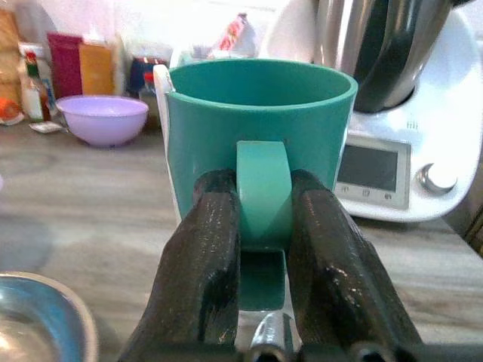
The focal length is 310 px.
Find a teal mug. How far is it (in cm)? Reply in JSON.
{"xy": [264, 118], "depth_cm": 9.0}
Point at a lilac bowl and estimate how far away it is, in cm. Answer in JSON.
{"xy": [106, 121], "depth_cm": 46.9}
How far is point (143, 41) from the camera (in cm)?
63.3
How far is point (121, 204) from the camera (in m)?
0.34
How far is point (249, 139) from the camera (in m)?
0.09
